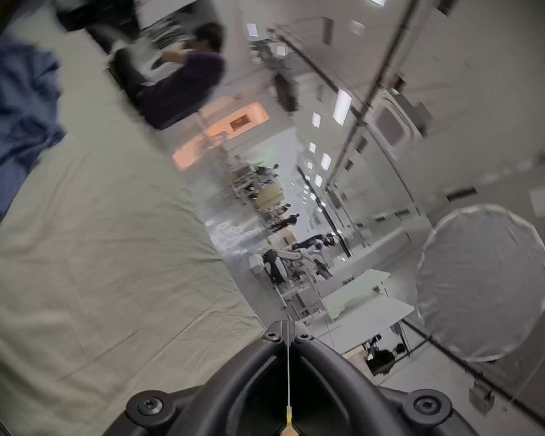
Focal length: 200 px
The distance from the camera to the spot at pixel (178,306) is 19.3 inches.
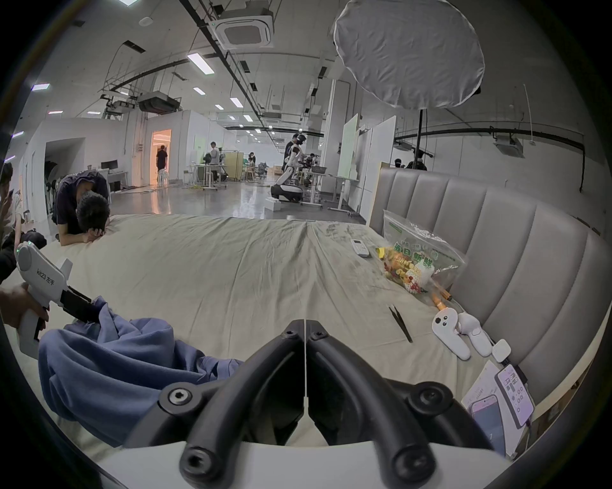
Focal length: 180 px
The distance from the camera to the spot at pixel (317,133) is 231.9 inches.
